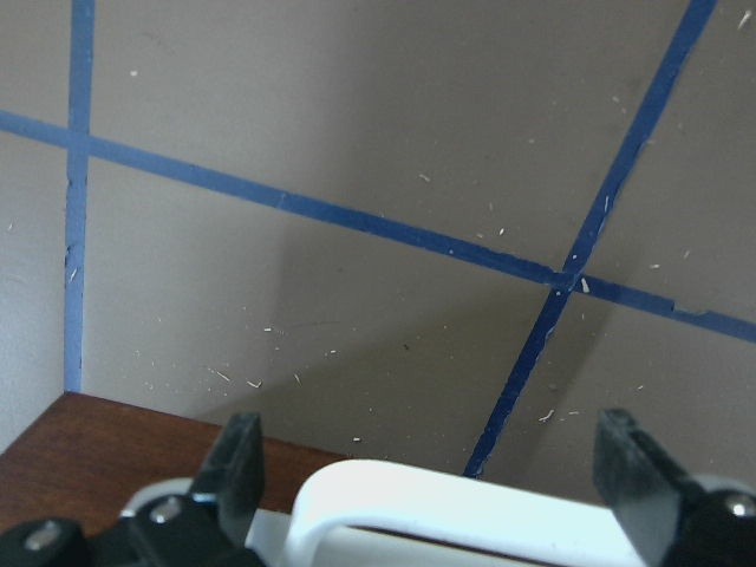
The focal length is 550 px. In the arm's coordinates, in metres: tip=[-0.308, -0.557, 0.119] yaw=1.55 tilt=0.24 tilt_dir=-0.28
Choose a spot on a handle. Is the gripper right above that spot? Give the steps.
Handle: at (448, 507)
Spot straight below the gripper: (431, 256)
Error right in the image ≈ 0.007 m
Error up in the image ≈ -0.047 m
Image right, in the arm's axes = (cos(yaw), sin(yaw)) = (cos(1.55), sin(1.55)) = (0.021, 1.000)
Image up, in the arm's axes = (-sin(yaw), cos(yaw)) = (-1.000, 0.021)
Move = error right × image right + error up × image up = 0.007 × (0.021, 1.000) + (-0.047) × (-1.000, 0.021) = (0.047, 0.006) m
Target = tip + move = (-0.308, -0.557) + (0.047, 0.006) = (-0.261, -0.551) m
Length of the move = √(0.047² + 0.006²) = 0.047 m
Lined up (within 0.02 m)? 0.047 ≥ 0.02, so no
